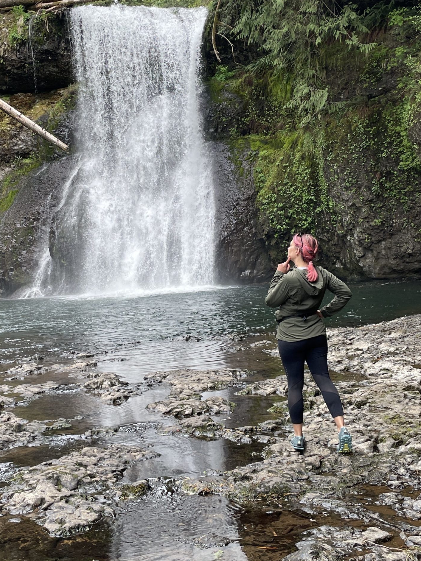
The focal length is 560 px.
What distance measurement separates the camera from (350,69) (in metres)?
17.8

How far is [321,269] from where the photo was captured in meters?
5.29

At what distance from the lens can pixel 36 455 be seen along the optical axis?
212 inches

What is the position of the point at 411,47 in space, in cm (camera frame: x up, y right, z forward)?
(683, 590, 1651)

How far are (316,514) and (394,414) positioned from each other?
6.83 ft

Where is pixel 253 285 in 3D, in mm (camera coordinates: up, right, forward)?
(-185, 1519, 19932)

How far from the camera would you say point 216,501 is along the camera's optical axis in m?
4.27

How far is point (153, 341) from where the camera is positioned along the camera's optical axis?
11.2 metres

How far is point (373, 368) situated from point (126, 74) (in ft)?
62.1

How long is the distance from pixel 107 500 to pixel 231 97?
19.7 meters

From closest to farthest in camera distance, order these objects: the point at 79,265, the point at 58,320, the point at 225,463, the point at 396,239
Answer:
the point at 225,463, the point at 58,320, the point at 396,239, the point at 79,265

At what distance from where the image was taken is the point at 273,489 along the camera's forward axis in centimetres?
432

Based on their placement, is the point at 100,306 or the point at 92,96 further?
the point at 92,96

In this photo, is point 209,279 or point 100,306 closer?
point 100,306

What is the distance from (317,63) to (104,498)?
54.5ft

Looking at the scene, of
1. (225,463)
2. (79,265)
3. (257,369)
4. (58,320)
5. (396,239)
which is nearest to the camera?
(225,463)

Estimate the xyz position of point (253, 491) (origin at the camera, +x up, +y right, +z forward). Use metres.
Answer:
(-1.62, 0.33, 4.32)

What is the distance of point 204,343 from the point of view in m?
10.8

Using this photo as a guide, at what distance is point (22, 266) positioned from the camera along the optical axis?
21.4 meters

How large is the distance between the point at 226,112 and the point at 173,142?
2.39 meters

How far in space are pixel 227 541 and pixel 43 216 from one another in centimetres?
1969

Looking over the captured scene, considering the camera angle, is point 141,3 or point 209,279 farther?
point 141,3

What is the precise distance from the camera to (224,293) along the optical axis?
17847mm
